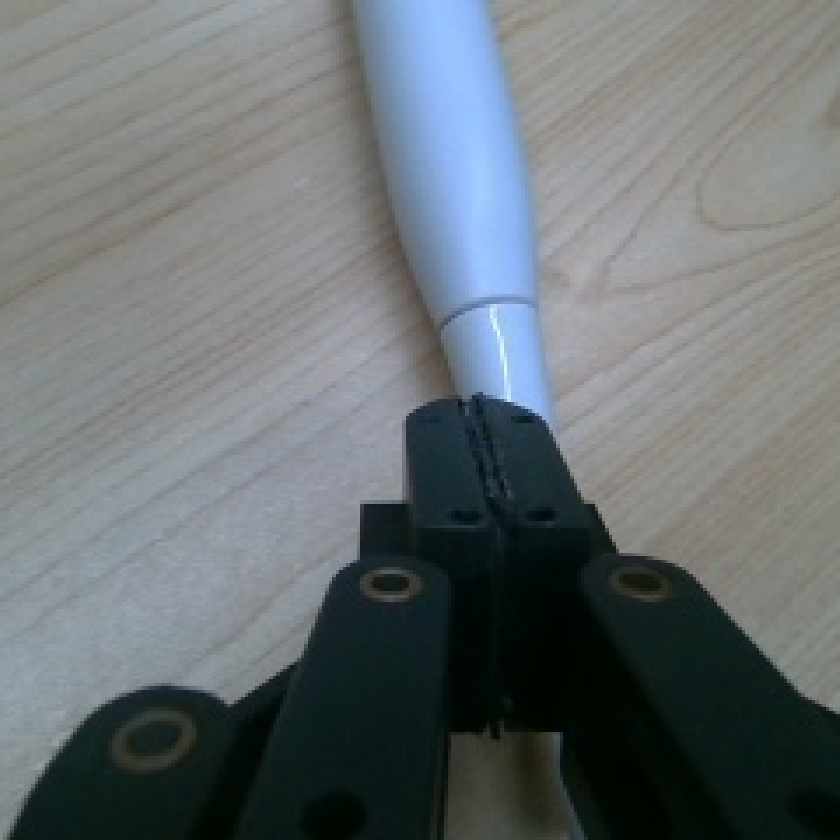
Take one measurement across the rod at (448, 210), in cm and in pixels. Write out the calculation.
Real size ≈ 2.3 cm
Edge pixels: (395, 220), (530, 195)
Size in the image = sqrt((530 - 395)^2 + (220 - 195)^2) = 137 px
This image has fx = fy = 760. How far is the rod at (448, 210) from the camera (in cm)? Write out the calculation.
Distance from the camera = focal length * real size / size in the image = 760 * 2.3 / 137 = 12.8 cm
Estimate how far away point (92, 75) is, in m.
0.144
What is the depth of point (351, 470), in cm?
12.3
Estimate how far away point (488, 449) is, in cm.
9.2
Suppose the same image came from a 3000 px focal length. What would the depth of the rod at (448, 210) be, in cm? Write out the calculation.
Distance from the camera = focal length * real size / size in the image = 3000 * 2.3 / 137 = 50.4 cm
